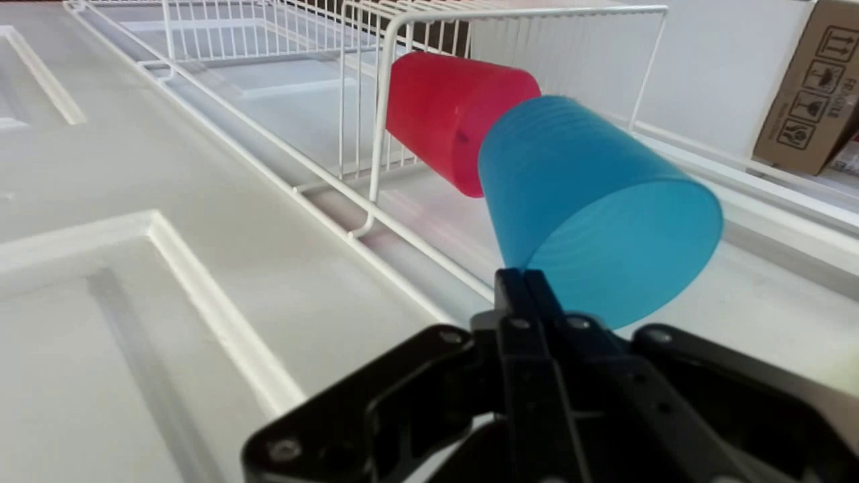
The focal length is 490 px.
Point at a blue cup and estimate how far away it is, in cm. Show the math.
Position in the image: (633, 257)
Endpoints: (483, 144), (688, 285)
Apparent size = sqrt((688 - 483)^2 + (285 - 144)^2) = 249 px
Real size: about 9.5 cm
Depth = focal length * real size / apparent size = 490 * 9.5 / 249 = 18.7 cm
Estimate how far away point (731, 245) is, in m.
0.342
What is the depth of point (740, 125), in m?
0.906
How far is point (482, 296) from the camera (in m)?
0.249
